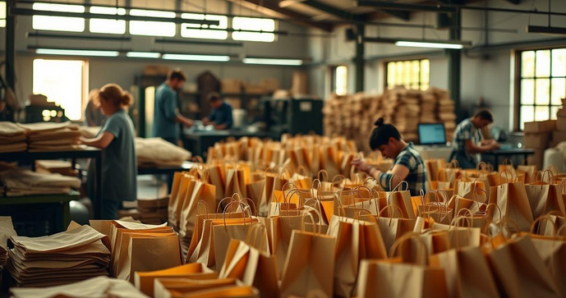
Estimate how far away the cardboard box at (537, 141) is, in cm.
810.9
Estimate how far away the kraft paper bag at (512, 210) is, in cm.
387.1
